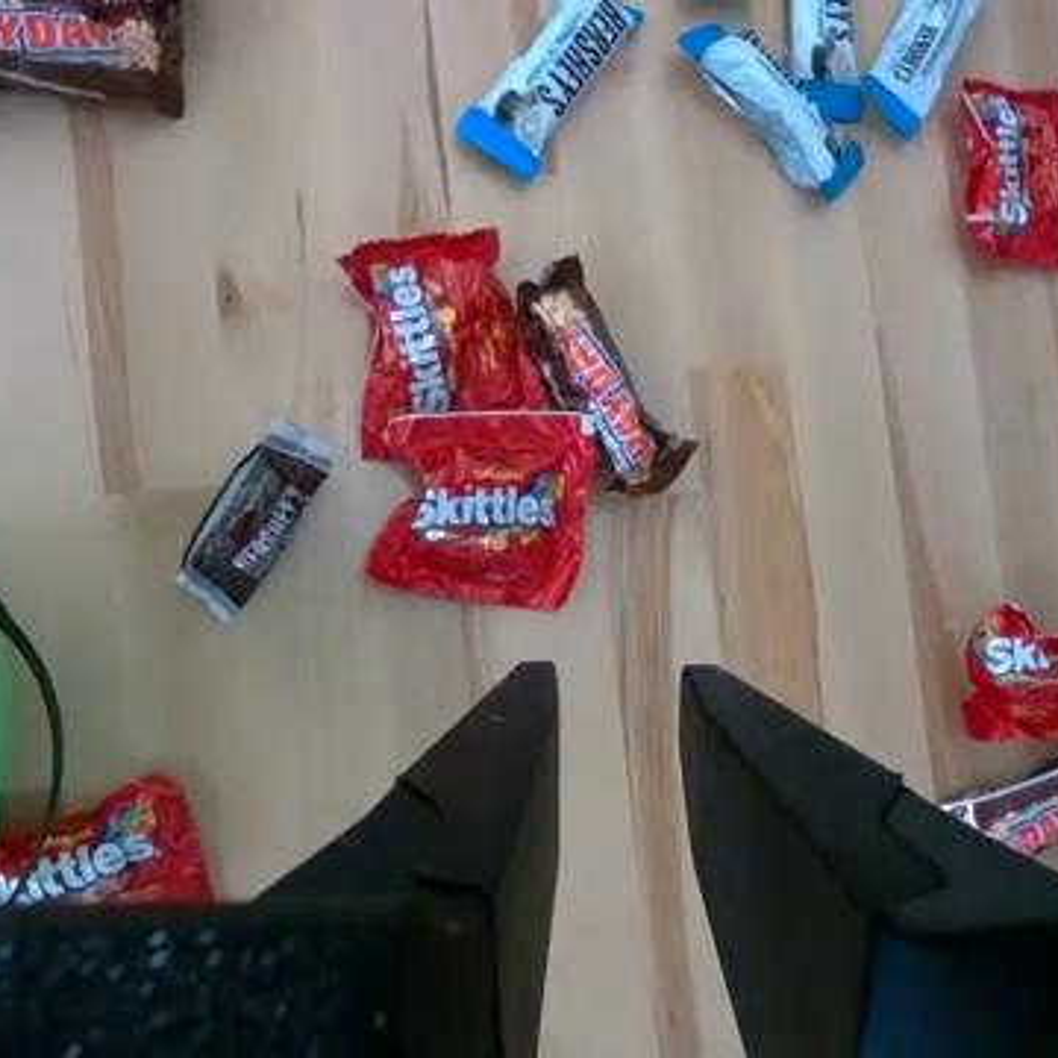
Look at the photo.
Q: To pick up the red packet @ (480, 542), how wide is it across?
A: 4cm B: 6cm
A: B
Q: the depth at the red packet @ (480, 542)?
A: 50cm B: 74cm C: 34cm D: 109cm
A: C
